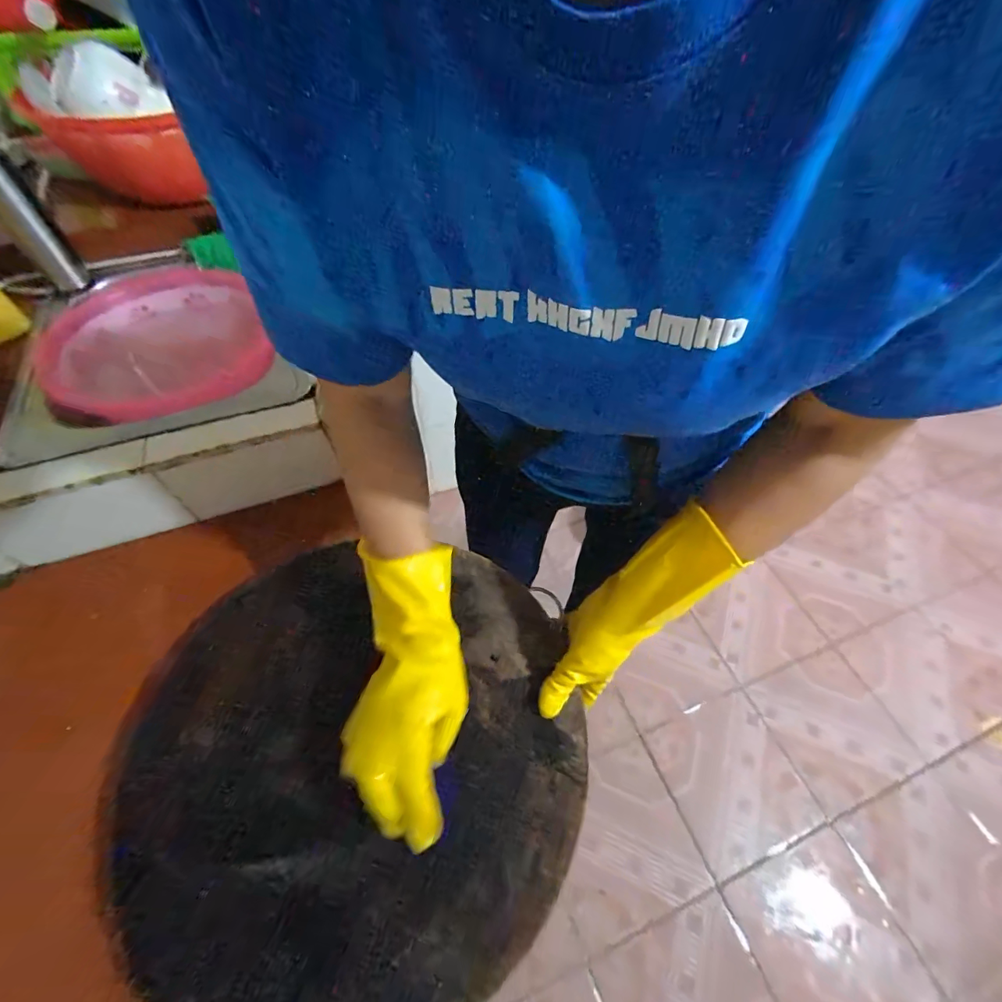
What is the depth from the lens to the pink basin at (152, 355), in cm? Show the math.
Opposite edges: (35, 380), (256, 311)
Real size across the line of sight ≈ 36.1 cm
Apparent size = √((256 − 35)² + (380 − 311)²) = 232 px
Focal length ≈ 450 px
Distance from the camera = focal length × real size / apparent size = 450 × 36.1 / 232 = 70.0 cm
